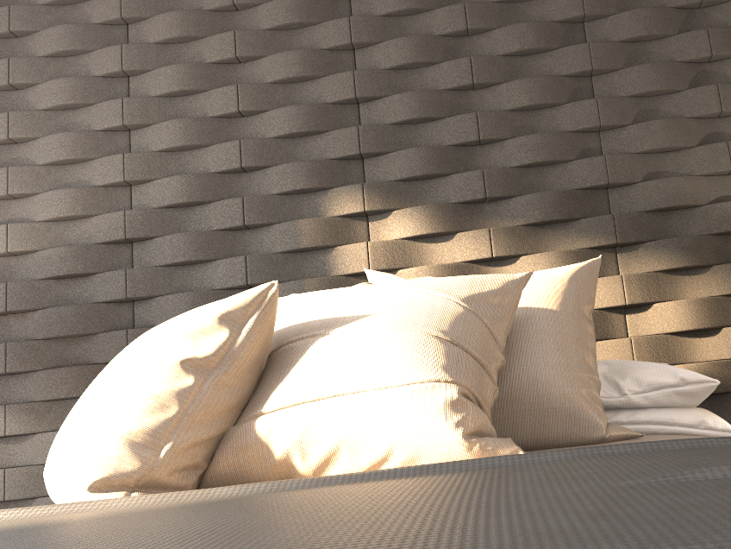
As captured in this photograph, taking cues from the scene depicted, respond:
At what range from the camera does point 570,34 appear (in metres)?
2.52

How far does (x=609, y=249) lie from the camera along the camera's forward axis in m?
2.37

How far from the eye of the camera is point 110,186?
2.72 metres

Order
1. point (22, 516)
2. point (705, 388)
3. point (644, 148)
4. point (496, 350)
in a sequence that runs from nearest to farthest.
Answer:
point (22, 516) → point (496, 350) → point (705, 388) → point (644, 148)

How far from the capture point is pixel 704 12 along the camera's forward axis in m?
2.45

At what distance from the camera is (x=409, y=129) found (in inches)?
101

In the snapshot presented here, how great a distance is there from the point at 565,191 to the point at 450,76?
0.56 meters

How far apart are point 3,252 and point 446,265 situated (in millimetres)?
1473

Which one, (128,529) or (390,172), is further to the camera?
(390,172)

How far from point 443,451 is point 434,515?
64cm

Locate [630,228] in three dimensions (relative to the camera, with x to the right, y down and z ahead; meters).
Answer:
(0.84, -0.15, 2.33)

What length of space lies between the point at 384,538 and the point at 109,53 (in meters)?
2.57

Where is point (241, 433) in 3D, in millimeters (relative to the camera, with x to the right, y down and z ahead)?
(-216, 282, 1392)

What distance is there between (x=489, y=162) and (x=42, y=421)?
166cm

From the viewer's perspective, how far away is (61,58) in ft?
9.35

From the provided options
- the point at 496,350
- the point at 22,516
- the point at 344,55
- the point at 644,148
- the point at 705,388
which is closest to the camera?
the point at 22,516

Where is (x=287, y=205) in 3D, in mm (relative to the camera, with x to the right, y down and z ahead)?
(-255, -231, 2588)

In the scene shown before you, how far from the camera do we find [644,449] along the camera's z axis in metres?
0.97

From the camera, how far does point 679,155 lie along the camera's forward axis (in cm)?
237

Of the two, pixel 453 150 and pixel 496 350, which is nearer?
pixel 496 350

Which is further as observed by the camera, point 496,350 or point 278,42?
point 278,42

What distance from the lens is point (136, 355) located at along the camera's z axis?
144cm

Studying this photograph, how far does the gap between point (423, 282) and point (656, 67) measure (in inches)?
53.9
